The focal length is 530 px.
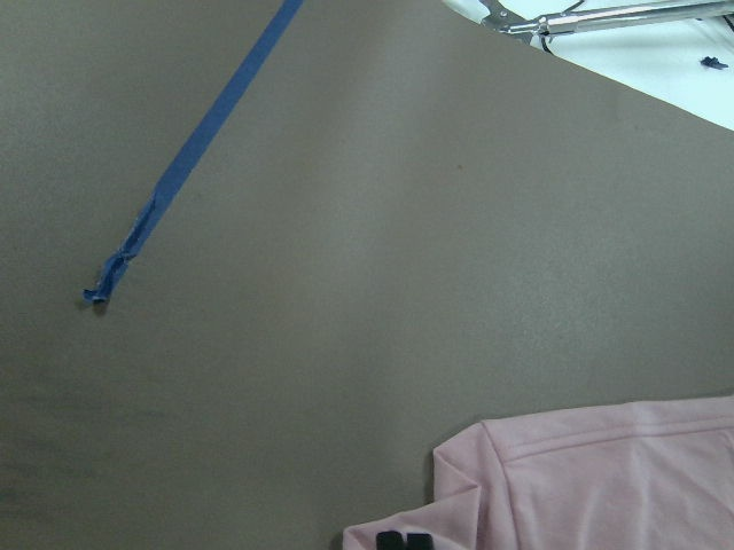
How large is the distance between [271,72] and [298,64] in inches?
0.65

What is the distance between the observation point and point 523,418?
8.73 inches

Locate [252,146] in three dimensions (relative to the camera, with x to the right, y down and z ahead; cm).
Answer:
(-5.5, -6.3, 25.6)

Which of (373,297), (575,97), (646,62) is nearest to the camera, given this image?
(373,297)

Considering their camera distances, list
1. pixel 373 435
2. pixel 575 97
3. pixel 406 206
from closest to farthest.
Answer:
pixel 373 435
pixel 406 206
pixel 575 97

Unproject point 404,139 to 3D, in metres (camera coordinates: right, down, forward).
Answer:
(0.019, -0.072, 0.277)

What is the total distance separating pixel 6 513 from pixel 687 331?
0.955 feet

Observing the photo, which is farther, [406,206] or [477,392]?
[406,206]

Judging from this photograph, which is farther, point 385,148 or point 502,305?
point 385,148

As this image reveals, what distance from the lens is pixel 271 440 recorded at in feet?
0.65

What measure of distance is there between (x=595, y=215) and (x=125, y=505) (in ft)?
0.82

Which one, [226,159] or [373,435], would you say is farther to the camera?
[226,159]

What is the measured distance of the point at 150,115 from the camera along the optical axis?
0.827 ft

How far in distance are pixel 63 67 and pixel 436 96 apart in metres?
0.19

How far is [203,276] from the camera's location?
0.725ft

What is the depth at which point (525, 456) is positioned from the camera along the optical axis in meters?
0.21

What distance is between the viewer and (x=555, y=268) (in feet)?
0.85

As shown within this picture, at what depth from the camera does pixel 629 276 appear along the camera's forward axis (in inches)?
10.54

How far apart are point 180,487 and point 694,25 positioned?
678mm

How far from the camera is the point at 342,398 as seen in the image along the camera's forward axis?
21.0 cm

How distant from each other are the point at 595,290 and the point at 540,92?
13.0 centimetres

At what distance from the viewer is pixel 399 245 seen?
248mm

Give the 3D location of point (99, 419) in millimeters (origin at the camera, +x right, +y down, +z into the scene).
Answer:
(-95, 50, 189)
